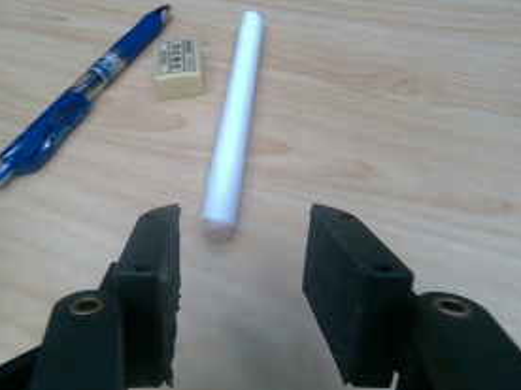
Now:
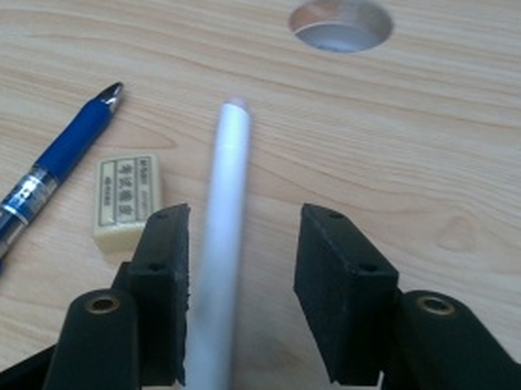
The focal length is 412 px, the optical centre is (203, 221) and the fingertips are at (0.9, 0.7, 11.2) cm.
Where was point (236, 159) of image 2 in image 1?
[253, 43]
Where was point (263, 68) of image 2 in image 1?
out of view
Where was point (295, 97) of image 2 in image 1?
[296, 14]
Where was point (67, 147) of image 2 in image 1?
[132, 41]
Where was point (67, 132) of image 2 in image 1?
[132, 32]
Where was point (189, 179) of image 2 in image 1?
[219, 61]
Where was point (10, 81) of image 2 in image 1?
[85, 11]
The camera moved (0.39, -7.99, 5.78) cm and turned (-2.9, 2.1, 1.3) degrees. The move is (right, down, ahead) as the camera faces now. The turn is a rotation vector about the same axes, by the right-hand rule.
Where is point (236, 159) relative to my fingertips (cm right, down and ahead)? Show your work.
Same point in image 1: (253, 43)
Lens distortion: small
Corrected for the turn = (253, 43) rotated by (2.9, -2.1, -1.3) degrees = (234, 17)
Parallax in y = 17 - 159 = -142 px
Pixels from centre = 17 - 221 = -204 px
Depth = (focal length * move down - pixels from centre * move ahead) / parallax = (412 * (-7.99) - (-204) * 5.78) / (-142) = (-3291.88 - (-1179.12)) / (-142) = -2112.76 / (-142) = 14.9 cm
Right of the camera = (x - centre x) * depth / focal length = (236 - 203) * 14.9 / 412 = 1.2 cm
Down from the camera = (y - centre y) * depth / focal length = (159 - 221) * 14.9 / 412 = -2.2 cm
Offset = (right, down, depth) - fingertips = (1.2, -2.2, 14.9) - (0.9, 0.7, 11.2) = (0.3, -2.9, 3.7) cm
Would closing now pinch that exact spot? no
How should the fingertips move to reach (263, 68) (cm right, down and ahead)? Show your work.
Same point in image 1: out of view, so can't triangulate
Estimated depth ≈ 18.6 cm
Right of the camera = (x - centre x) * depth / focal length = (263 - 203) * 18.6 / 412 = 2.7 cm
Down from the camera = (y - centre y) * depth / focal length = (68 - 221) * 18.6 / 412 = -6.9 cm
Offset = (right, down, depth) - fingertips = (2.7, -6.9, 18.6) - (0.9, 0.7, 11.2) = (1.8, -7.6, 7.4) cm
Would closing now pinch that exact spot? no
